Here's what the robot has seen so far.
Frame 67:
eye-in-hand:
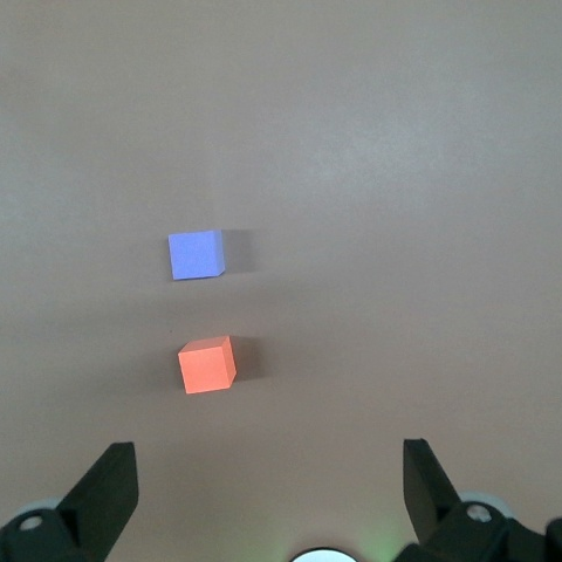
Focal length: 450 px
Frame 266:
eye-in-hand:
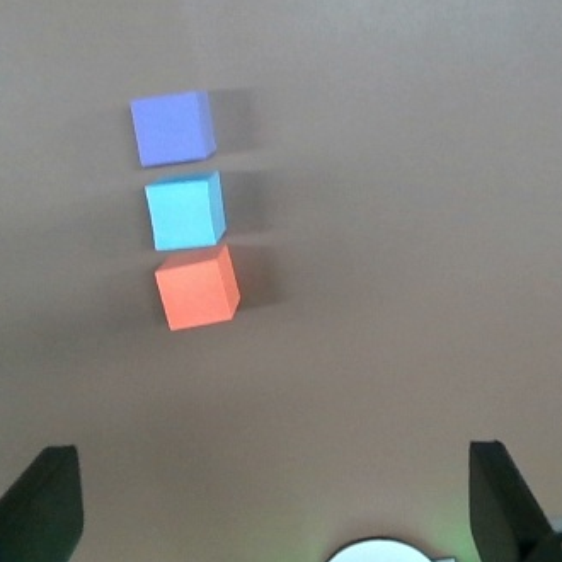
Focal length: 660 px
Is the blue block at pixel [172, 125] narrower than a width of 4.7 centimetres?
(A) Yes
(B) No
B
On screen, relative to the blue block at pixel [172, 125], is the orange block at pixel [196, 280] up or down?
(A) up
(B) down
B
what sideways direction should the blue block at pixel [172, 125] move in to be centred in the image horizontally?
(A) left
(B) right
B
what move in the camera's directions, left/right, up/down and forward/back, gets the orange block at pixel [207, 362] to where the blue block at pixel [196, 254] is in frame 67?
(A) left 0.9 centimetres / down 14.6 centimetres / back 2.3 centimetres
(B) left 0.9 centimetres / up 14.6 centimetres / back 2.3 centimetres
B
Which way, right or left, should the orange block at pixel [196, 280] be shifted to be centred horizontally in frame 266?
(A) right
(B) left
A
